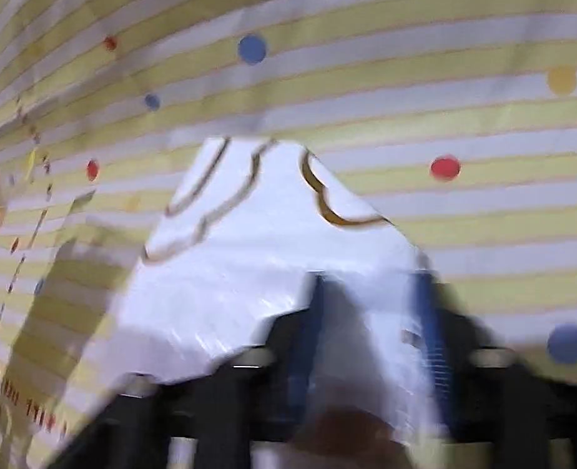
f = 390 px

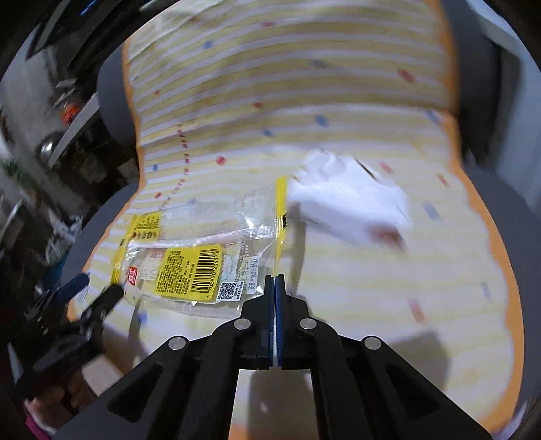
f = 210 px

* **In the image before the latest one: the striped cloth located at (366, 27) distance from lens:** 6.0 inches
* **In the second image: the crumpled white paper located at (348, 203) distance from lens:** 7.7 inches
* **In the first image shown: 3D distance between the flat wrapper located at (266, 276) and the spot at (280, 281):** 0.3 inches
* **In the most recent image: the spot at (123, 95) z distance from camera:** 11.6 inches
